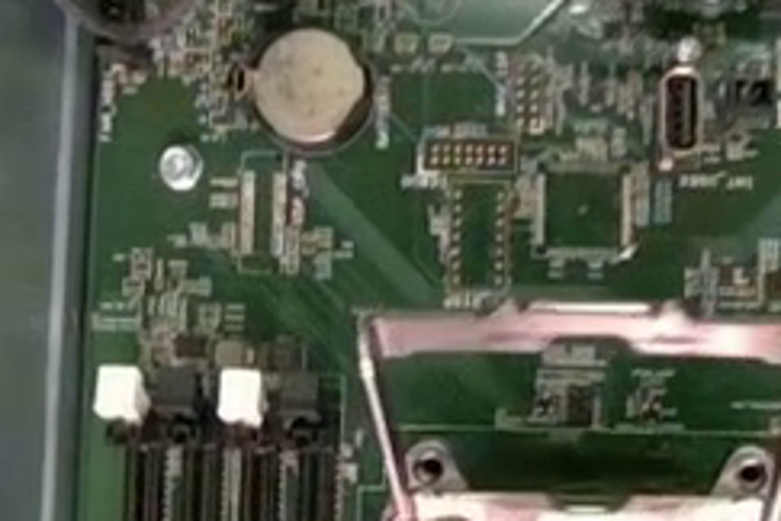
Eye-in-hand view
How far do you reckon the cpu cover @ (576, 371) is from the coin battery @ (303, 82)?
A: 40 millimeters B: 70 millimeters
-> B
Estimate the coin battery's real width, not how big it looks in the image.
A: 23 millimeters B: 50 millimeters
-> A
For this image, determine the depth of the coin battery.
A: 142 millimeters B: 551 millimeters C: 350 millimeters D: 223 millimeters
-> D
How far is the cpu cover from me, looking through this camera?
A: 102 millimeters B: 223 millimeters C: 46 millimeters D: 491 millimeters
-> B
